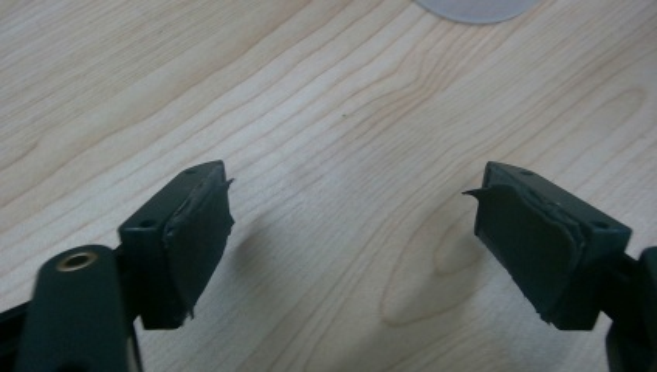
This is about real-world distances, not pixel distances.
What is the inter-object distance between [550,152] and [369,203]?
0.065m

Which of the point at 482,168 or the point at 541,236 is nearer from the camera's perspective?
the point at 541,236

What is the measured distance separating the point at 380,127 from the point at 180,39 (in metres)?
0.095

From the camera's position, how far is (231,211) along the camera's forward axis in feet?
0.370

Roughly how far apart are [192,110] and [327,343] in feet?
0.317

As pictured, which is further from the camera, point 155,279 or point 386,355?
point 386,355

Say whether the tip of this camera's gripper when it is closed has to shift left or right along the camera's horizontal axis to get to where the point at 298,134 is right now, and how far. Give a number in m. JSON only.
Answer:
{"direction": "left", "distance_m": 0.021}

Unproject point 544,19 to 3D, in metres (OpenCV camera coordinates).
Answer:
(0.090, -0.069, 0.138)

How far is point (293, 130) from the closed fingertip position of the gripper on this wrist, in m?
0.034

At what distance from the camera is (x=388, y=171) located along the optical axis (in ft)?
0.378

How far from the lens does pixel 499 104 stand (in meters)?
0.123

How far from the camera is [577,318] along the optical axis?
0.219 ft

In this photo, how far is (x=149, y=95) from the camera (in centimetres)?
13.3

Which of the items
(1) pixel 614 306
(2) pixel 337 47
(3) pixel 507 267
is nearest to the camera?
(1) pixel 614 306

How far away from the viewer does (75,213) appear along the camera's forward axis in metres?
0.116

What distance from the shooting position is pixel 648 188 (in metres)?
0.108

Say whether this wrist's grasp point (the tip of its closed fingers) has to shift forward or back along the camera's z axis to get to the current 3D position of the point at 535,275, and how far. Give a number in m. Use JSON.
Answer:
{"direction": "back", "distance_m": 0.038}

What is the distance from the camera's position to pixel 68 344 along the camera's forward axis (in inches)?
1.82

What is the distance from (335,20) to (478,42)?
2.34 inches

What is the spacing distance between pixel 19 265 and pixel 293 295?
0.092m

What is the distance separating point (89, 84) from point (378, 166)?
0.403ft

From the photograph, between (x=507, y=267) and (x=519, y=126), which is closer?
(x=507, y=267)

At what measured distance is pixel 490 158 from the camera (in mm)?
115

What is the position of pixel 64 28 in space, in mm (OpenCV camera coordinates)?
(-119, -71, 150)

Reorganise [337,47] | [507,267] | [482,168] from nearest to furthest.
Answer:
1. [507,267]
2. [482,168]
3. [337,47]

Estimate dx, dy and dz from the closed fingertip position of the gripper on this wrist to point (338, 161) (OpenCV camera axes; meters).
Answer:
(-0.006, -0.010, 0.006)

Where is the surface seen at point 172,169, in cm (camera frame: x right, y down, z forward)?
(-5.6, -0.6, 12.0)
